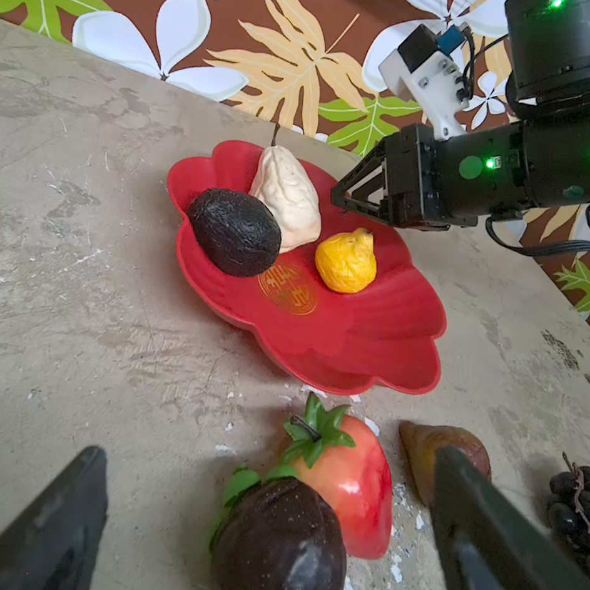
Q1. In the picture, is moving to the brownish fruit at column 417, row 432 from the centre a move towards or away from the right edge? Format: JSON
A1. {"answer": "towards"}

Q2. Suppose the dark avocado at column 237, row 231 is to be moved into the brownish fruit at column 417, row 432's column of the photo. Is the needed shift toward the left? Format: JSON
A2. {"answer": "no"}

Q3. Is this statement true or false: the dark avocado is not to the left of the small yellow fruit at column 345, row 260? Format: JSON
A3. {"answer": "false"}

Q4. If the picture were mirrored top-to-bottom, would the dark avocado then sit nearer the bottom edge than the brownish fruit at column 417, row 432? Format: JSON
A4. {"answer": "yes"}

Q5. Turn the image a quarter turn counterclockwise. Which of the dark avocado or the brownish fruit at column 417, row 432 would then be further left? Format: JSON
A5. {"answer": "the dark avocado"}

